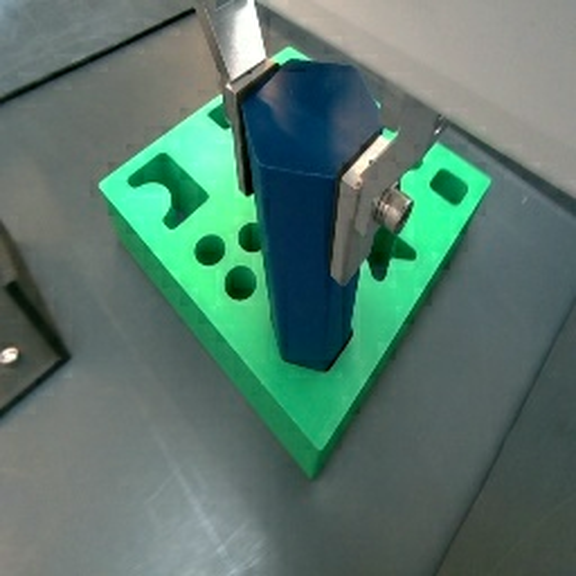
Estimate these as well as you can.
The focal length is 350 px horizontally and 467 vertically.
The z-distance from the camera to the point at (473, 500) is 9 inches.
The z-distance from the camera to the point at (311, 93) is 5 inches.
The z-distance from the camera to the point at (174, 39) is 18 inches.
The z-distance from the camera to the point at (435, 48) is 3 inches.
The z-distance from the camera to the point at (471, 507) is 9 inches.
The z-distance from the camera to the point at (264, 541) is 8 inches.
